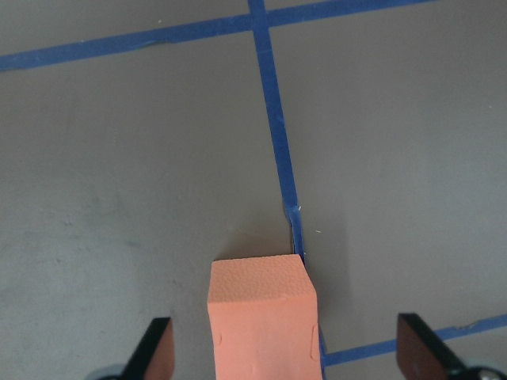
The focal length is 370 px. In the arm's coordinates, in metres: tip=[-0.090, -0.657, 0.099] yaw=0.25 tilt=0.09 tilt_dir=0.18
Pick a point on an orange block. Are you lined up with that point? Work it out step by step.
Orange block: pixel (261, 297)
Spot straight below the gripper: (271, 289)
Gap right in the image ≈ -0.006 m
Gap up in the image ≈ -0.002 m
Image right, in the arm's axes = (cos(yaw), sin(yaw)) = (cos(0.25), sin(0.25)) = (0.969, 0.247)
Image up, in the arm's axes = (-sin(yaw), cos(yaw)) = (-0.247, 0.969)
Move = gap right · image right + gap up · image up = -0.006 · (0.969, 0.247) + (-0.002) · (-0.247, 0.969) = (-0.005, -0.003) m
New position = tip + move = (-0.090, -0.657) + (-0.005, -0.003) = (-0.095, -0.660) m
Distance to move = √((-0.005)² + (-0.003)²) = 0.006 m
Lined up (within 0.02 m)? 0.006 < 0.02, so yes
